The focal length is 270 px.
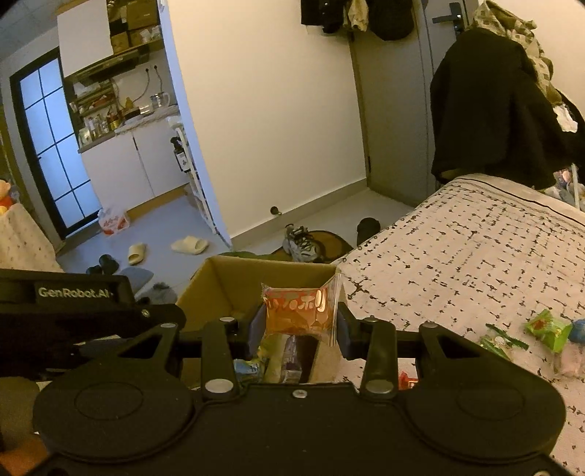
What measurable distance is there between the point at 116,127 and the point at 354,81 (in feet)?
6.47

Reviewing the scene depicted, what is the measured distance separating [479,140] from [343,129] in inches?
39.47

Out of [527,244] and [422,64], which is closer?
[527,244]

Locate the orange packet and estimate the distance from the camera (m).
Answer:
(298, 311), 0.125 m

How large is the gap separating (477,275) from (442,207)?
0.17m

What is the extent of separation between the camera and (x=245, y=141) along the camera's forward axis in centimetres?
114.5

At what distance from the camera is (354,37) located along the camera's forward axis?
1138 mm

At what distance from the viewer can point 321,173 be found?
142.8 cm

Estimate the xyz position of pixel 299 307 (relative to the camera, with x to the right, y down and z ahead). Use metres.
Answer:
(0.000, 0.031, 0.126)

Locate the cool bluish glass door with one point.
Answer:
(55,147)

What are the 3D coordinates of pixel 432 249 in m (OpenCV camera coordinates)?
(0.196, 0.012, 0.375)

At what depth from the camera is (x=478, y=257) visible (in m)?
0.33

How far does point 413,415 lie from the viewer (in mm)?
44

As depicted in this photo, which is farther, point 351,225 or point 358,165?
point 358,165

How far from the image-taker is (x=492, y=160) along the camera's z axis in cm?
47.2

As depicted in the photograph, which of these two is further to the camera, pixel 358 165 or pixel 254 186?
pixel 358 165

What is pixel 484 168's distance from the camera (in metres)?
0.52

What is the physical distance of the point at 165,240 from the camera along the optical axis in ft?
5.04

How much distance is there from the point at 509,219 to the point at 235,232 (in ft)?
3.77
